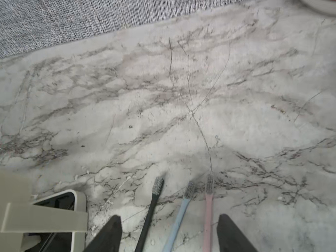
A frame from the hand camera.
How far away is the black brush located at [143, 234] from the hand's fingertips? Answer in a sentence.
The distance separating the black brush located at [143, 234] from the fingertips is 11.3 cm.

